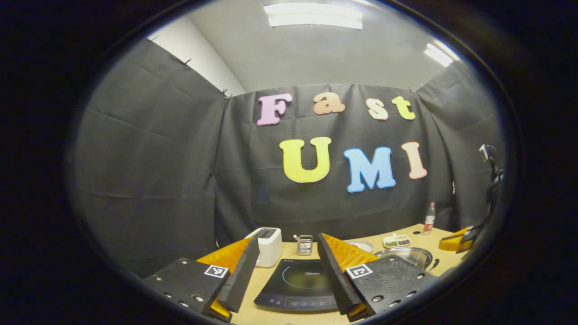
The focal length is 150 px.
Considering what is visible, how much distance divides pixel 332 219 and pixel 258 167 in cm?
65.5

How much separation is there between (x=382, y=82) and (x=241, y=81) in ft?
8.816

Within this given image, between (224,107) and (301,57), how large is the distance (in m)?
1.650

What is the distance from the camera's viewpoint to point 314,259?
1.669ft

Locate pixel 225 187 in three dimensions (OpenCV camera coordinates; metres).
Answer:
(-0.488, 0.180, 1.003)

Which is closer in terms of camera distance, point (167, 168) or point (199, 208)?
point (167, 168)

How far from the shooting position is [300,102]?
1122 mm

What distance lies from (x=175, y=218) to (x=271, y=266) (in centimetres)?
62.6

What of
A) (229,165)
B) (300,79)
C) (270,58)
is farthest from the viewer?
(300,79)

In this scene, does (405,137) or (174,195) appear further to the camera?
(405,137)

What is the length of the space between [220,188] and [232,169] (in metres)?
0.195

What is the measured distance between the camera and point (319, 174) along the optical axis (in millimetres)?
939

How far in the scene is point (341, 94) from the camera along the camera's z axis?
1.076 metres

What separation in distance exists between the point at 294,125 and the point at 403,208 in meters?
1.104

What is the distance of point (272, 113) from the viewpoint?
1134 millimetres

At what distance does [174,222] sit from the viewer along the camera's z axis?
58.8 centimetres

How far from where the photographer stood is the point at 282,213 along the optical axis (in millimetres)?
925

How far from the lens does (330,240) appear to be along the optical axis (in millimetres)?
135

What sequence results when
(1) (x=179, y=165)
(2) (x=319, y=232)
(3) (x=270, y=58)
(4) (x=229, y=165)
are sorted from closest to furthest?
(1) (x=179, y=165)
(2) (x=319, y=232)
(4) (x=229, y=165)
(3) (x=270, y=58)

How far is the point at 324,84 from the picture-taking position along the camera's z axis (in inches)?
45.58

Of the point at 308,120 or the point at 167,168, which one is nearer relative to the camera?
the point at 167,168

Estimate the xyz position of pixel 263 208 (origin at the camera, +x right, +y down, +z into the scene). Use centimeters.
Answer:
(-18.1, 33.2, 94.8)

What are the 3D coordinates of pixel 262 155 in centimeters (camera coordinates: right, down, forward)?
(-20.1, -8.4, 103.6)
